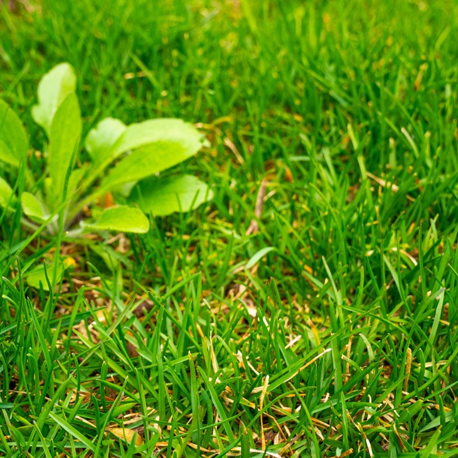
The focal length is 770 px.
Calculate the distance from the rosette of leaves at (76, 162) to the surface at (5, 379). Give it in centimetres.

14.9 cm

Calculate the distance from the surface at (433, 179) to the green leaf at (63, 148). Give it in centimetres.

21.4 cm

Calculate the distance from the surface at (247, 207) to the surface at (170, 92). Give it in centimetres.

11.5 cm

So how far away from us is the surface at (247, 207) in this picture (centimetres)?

45.1 cm

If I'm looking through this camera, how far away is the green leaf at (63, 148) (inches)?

17.1 in

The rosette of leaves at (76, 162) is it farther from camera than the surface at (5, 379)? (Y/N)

Y

